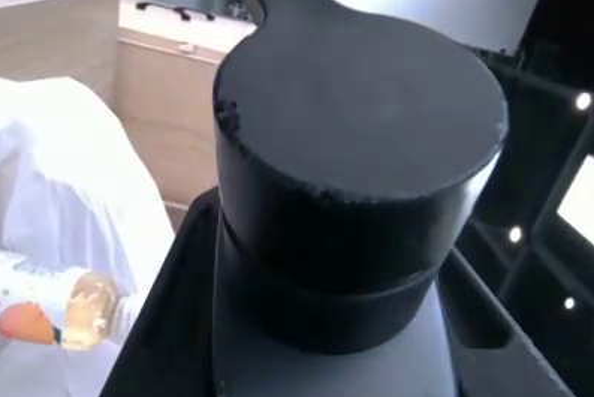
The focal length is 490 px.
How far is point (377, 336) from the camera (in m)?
0.072
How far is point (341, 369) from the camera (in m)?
0.072
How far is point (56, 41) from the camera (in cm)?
51.2
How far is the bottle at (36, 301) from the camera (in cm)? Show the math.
Real span ≈ 5.9 cm
Edge pixels: (28, 340), (44, 267)
Span in the image = √((44 - 28)² + (340 - 267)²) = 75 px
Depth = focal length × real span / span in the image = 490 × 5.9 / 75 = 38.5 cm
